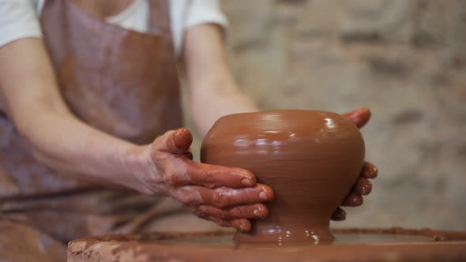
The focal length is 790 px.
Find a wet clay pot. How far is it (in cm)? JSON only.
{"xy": [291, 166], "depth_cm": 95.5}
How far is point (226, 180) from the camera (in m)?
0.921
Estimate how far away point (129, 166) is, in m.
1.063
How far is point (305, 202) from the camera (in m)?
0.975
